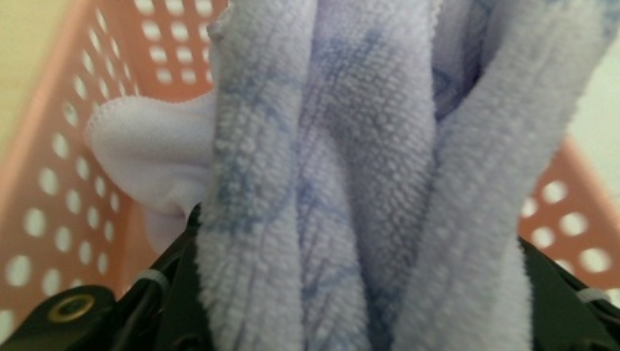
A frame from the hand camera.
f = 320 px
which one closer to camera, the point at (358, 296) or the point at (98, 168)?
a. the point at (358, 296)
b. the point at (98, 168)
a. the point at (358, 296)

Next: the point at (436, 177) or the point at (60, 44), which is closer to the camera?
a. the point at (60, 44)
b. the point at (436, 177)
b. the point at (436, 177)

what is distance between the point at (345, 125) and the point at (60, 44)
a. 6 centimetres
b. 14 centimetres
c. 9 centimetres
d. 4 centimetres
b. 14 centimetres

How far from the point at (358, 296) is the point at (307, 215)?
2 centimetres

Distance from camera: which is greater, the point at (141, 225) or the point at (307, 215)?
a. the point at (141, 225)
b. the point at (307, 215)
a. the point at (141, 225)

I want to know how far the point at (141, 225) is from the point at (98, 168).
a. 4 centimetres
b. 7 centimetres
a. 4 centimetres

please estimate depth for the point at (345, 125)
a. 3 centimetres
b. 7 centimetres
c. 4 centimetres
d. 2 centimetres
b. 7 centimetres

